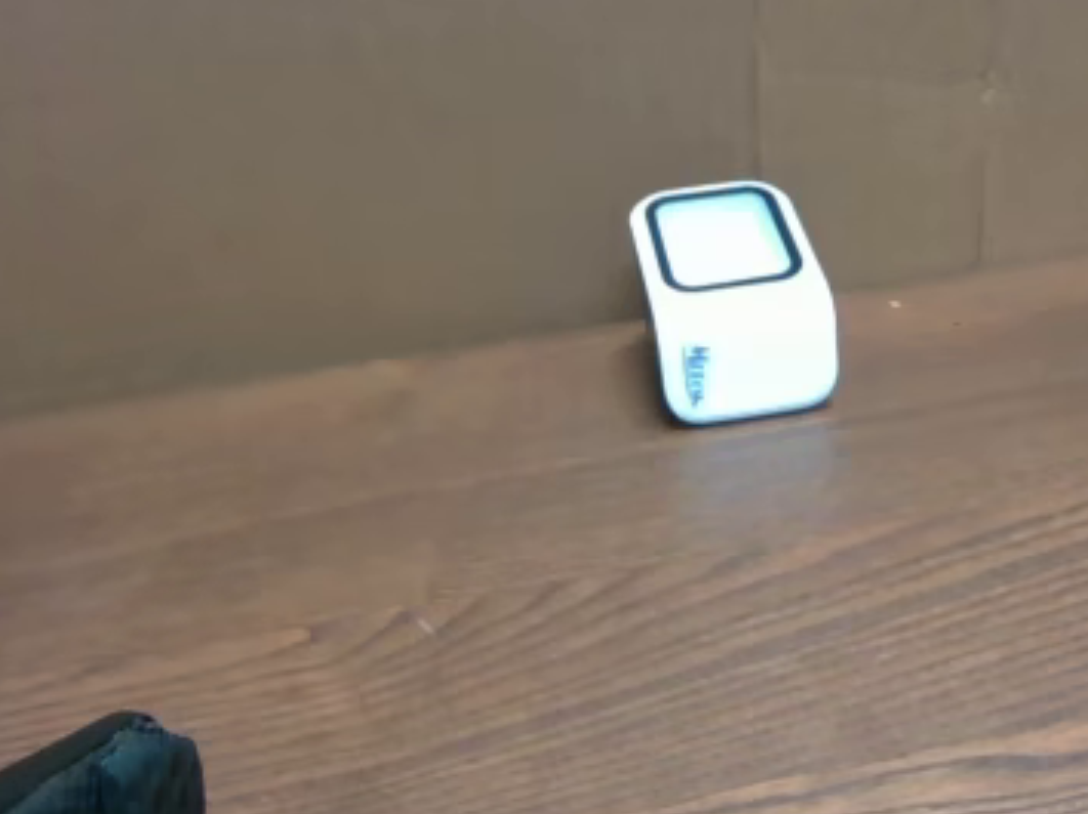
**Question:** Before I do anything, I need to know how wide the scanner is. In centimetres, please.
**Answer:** About 9.1 cm

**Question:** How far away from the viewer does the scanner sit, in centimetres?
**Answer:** About 49.0 cm

